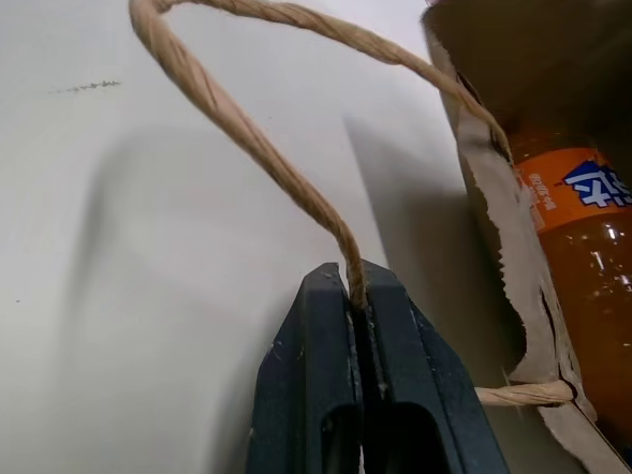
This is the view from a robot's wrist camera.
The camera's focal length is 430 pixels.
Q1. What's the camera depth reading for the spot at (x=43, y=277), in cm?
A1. Depth: 7.6 cm.

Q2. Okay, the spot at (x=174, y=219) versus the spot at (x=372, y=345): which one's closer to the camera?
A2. That would be the spot at (x=372, y=345).

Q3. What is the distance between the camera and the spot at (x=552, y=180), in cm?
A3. The depth is 18.7 cm.

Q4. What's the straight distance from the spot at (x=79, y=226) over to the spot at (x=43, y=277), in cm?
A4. It's about 1.3 cm.

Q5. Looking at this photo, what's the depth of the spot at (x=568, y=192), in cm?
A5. Close to 18.3 cm.

